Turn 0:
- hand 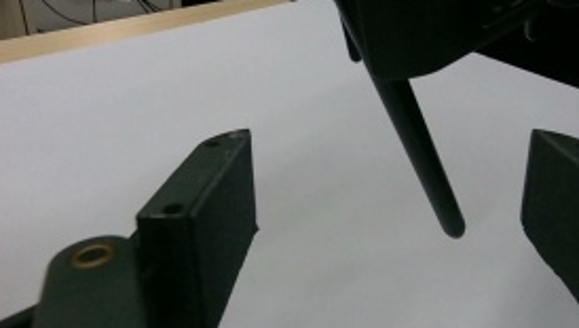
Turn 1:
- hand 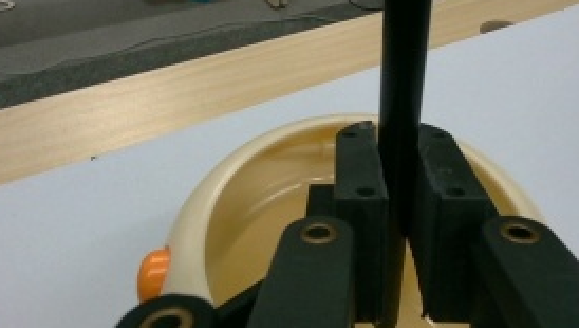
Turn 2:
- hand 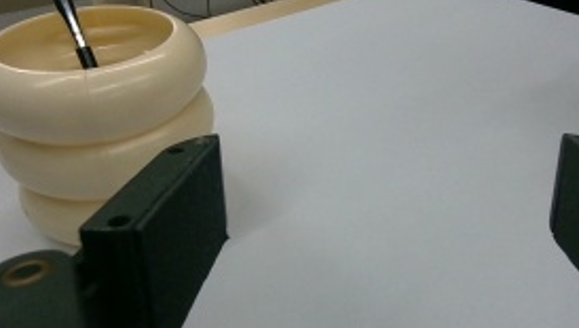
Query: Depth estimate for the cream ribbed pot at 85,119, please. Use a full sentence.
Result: From the lens, the cream ribbed pot at 85,119 is about 20.4 cm away.
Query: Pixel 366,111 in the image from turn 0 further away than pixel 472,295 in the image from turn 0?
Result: yes
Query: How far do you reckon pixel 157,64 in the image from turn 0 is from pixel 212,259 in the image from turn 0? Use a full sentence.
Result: The direct distance between pixel 157,64 in the image from turn 0 and pixel 212,259 in the image from turn 0 works out to 34.8 cm.
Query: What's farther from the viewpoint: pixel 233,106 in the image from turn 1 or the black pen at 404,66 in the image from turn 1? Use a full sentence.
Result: Between the black pen at 404,66 in the image from turn 1 and pixel 233,106 in the image from turn 1, the one that lies farther from the camera is pixel 233,106 in the image from turn 1.
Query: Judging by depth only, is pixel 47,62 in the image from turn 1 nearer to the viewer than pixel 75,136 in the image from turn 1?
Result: no
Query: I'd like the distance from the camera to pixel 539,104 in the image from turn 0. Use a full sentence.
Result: The estimated depth of pixel 539,104 in the image from turn 0 from the camera is 40.2 cm.
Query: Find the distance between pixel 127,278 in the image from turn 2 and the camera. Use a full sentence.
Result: Along the camera's viewing axis, pixel 127,278 in the image from turn 2 is 6.9 cm out.
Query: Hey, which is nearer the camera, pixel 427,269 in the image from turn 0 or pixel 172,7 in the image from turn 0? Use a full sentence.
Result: Of the two, pixel 427,269 in the image from turn 0 and pixel 172,7 in the image from turn 0, the one nearest the camera is pixel 427,269 in the image from turn 0.
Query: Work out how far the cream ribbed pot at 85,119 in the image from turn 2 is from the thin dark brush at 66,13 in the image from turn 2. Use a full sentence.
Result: The distance separating the cream ribbed pot at 85,119 in the image from turn 2 and the thin dark brush at 66,13 in the image from turn 2 is roughly 8.2 cm.
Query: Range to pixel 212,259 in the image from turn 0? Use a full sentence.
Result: The camera is separated from pixel 212,259 in the image from turn 0 by 8.0 cm.
